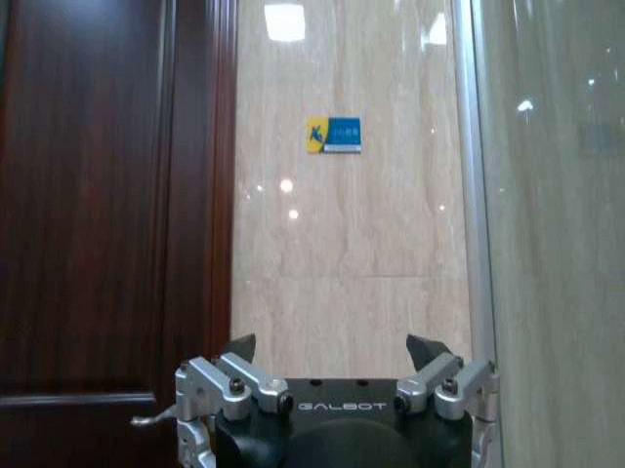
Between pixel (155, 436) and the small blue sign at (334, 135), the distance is 63.5 centimetres.
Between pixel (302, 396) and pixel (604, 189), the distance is 49.4 centimetres.
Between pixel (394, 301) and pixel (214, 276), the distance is 36.9 centimetres.
